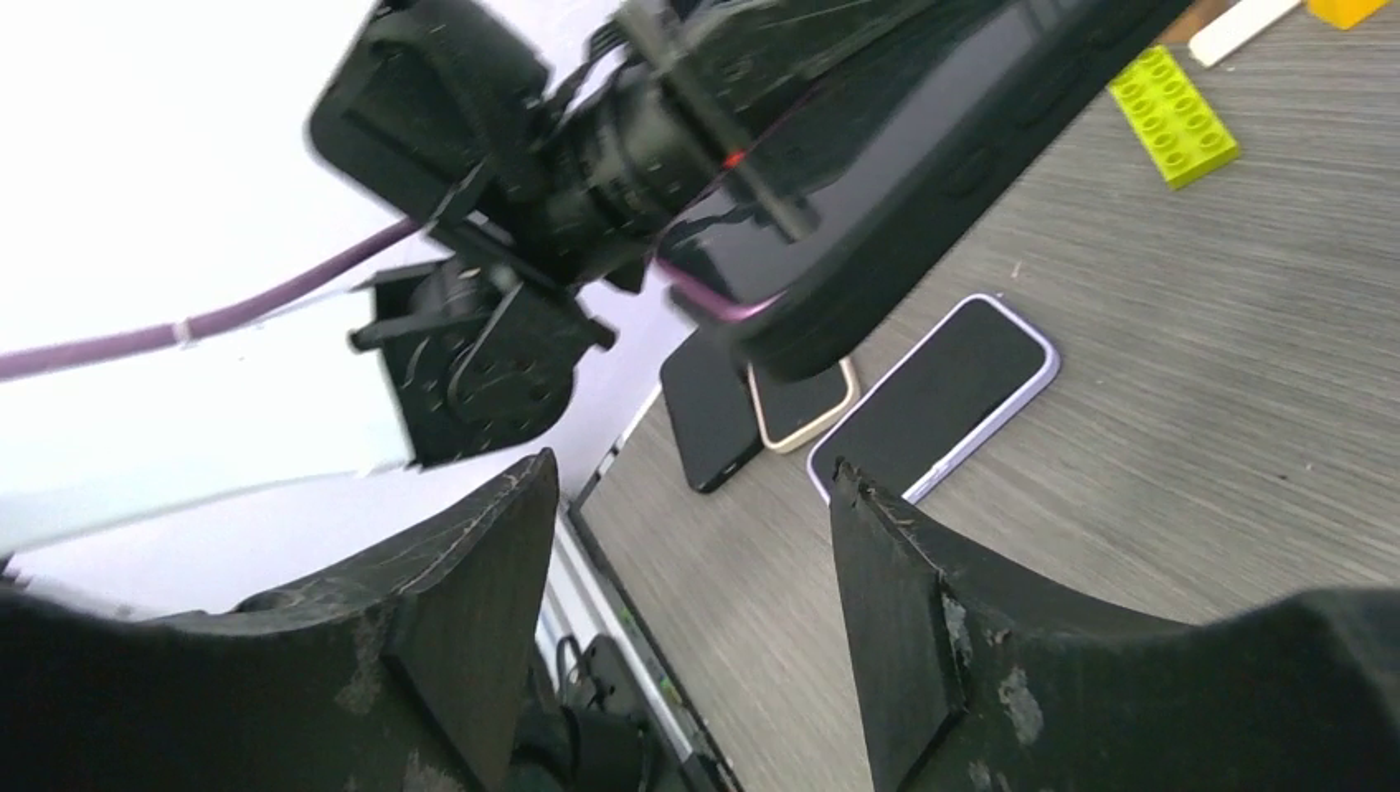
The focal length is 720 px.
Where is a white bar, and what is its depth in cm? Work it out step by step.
Pixel: (157, 433)
Edges: (173, 350), (206, 501)
Size in pixels = sqrt((206 - 173)**2 + (501 - 350)**2) = 155 px
True size ~ 5.2 cm
Distance from the camera = focal length * true size / size in pixels = 720 * 5.2 / 155 = 24.2 cm
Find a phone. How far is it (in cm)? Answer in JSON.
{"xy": [979, 367], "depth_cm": 39.7}
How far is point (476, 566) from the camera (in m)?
0.095
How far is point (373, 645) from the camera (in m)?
0.066
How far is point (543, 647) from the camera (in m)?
0.595
